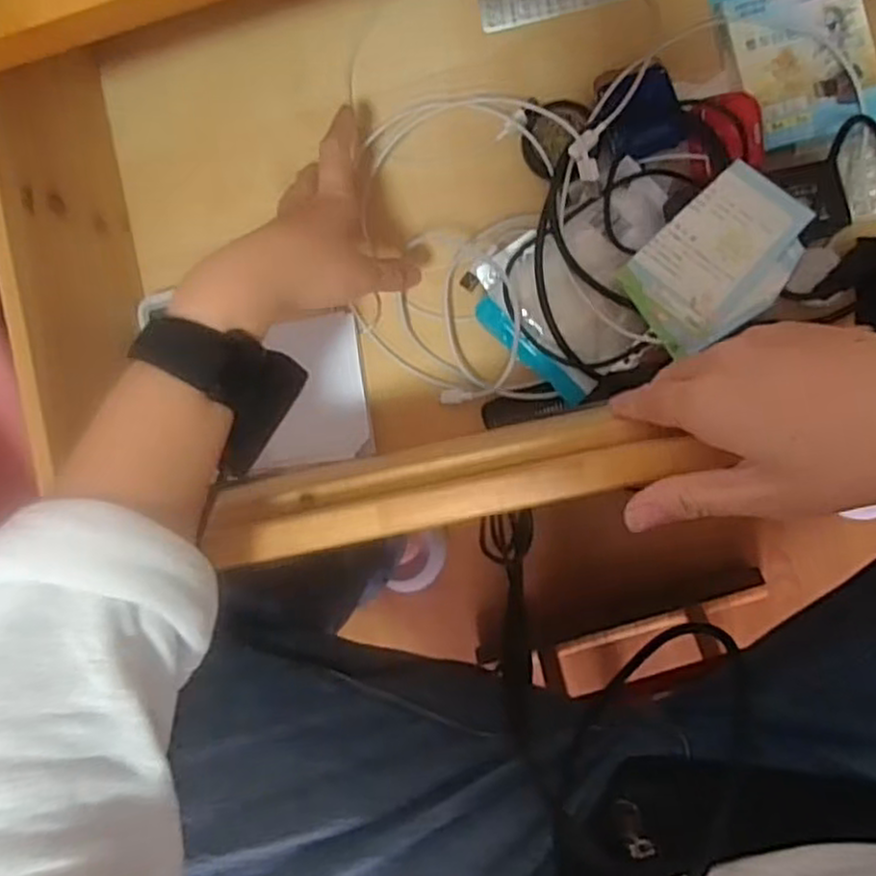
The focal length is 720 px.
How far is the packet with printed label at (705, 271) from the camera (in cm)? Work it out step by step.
Edges: (651, 331), (793, 197)
Actual size ≈ 12.0 cm
Apparent size = √((793 − 651)² + (331 − 197)²) = 195 px
Distance from the camera = focal length × actual size / apparent size = 720 × 12.0 / 195 = 44.3 cm
